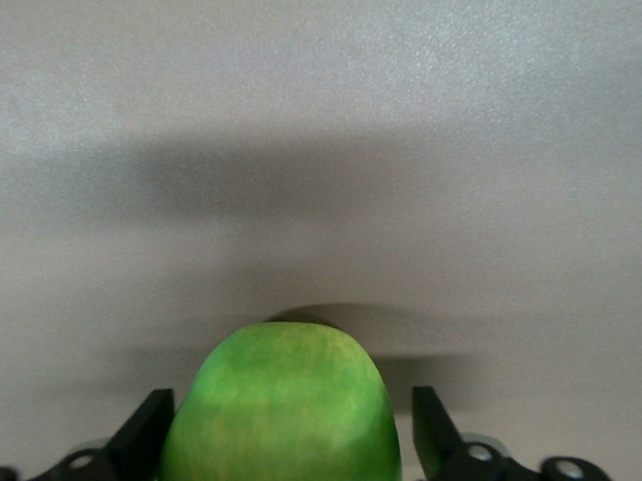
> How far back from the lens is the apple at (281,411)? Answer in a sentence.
The camera is 11.0 centimeters from the apple at (281,411).
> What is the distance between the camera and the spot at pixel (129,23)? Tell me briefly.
Close to 13.4 centimeters.
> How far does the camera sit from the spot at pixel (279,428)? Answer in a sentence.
It's 10.7 centimeters away.
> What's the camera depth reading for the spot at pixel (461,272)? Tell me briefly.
Somewhere near 14.9 centimeters.
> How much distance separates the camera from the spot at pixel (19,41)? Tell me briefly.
About 13.8 centimeters.
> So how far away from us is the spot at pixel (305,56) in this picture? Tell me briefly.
Looks like 13.2 centimeters.
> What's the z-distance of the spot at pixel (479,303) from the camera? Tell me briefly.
15.2 centimeters, roughly.
